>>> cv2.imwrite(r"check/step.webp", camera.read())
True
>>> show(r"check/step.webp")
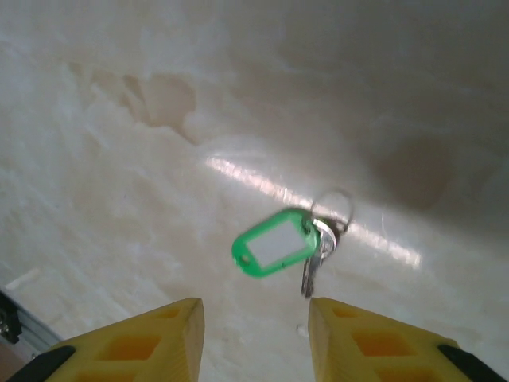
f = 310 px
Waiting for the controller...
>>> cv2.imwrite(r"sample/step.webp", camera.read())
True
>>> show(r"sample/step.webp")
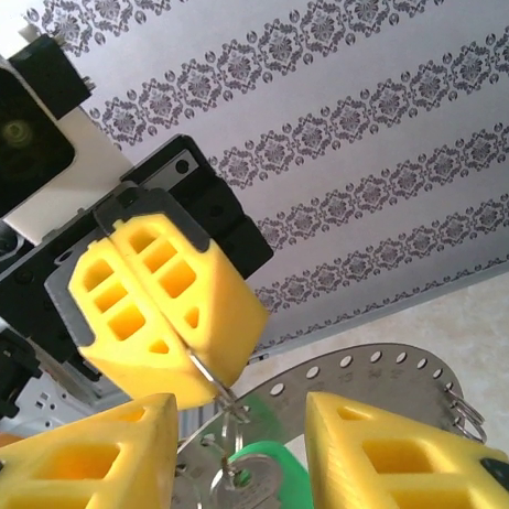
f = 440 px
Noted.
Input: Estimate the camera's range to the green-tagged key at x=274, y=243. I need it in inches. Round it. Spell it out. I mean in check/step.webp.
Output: Five inches
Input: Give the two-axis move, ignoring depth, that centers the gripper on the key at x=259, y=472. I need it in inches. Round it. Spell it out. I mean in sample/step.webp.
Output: Right zero inches; down one inch
